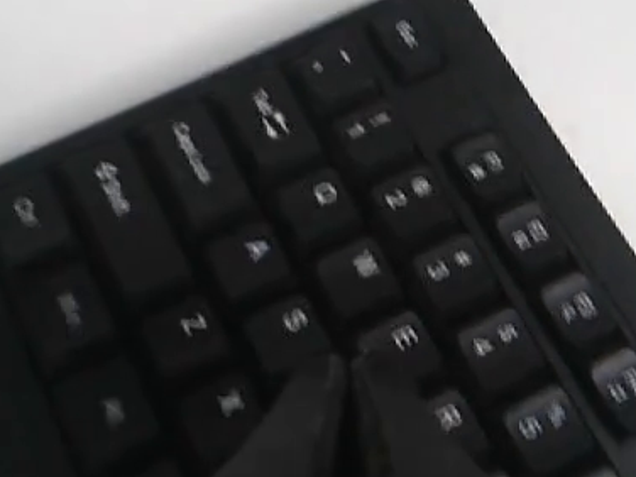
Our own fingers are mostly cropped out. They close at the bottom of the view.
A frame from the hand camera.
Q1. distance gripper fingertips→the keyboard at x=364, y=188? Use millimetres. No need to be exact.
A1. 75 mm

